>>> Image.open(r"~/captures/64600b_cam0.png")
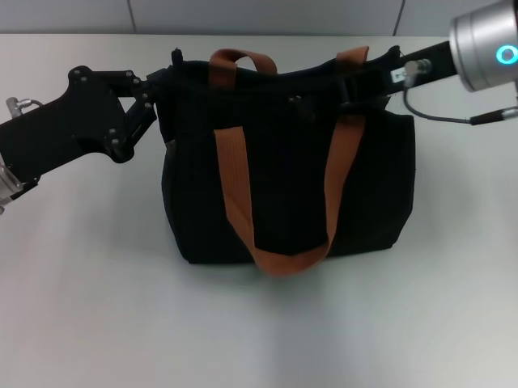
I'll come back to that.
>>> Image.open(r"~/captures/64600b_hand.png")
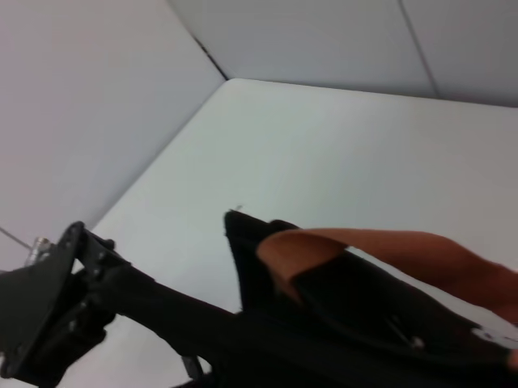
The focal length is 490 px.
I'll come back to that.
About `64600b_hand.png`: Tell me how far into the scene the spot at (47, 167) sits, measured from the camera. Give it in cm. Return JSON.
{"estimate_cm": 71.2}
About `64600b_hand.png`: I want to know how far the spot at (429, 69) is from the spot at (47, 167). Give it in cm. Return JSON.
{"estimate_cm": 53.1}
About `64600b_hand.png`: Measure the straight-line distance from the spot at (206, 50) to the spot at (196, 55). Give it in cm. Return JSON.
{"estimate_cm": 1.7}
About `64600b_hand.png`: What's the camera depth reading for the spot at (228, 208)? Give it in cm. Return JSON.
{"estimate_cm": 59.8}
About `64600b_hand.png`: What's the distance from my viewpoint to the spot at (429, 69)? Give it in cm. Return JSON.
{"estimate_cm": 51.5}
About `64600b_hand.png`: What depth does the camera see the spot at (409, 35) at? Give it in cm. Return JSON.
{"estimate_cm": 49.6}
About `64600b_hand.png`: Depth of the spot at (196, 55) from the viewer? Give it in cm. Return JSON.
{"estimate_cm": 80.4}
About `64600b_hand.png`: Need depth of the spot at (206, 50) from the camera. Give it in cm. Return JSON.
{"estimate_cm": 80.4}
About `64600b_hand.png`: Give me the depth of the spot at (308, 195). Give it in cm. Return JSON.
{"estimate_cm": 53.5}
